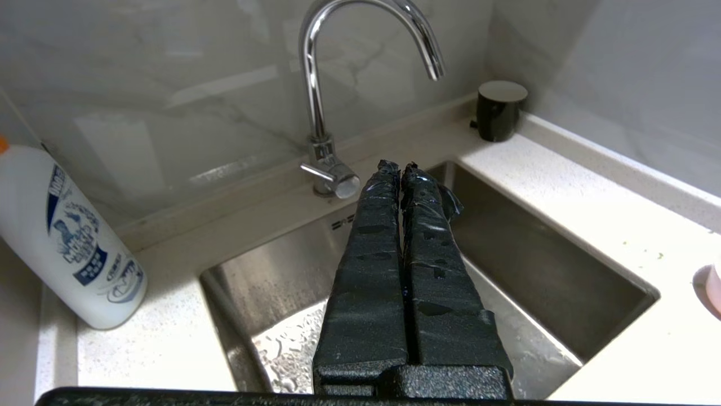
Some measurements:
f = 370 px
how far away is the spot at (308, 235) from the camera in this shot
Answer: Approximately 62.6 cm.
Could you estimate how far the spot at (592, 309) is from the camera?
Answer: Approximately 56.4 cm.
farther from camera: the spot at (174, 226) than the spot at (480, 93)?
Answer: Nope.
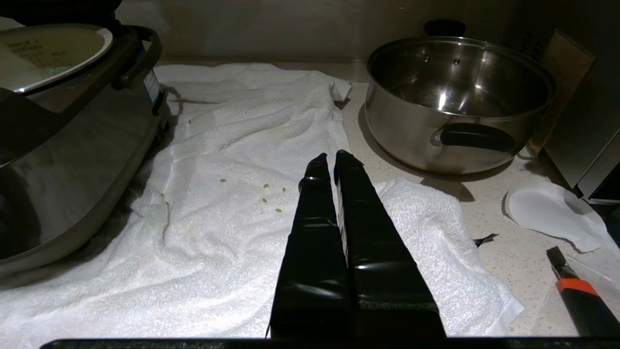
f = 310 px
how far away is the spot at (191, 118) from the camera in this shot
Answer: Approximately 53.7 cm.
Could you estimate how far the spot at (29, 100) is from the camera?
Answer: Approximately 26.1 cm.
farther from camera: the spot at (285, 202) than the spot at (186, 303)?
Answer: Yep.
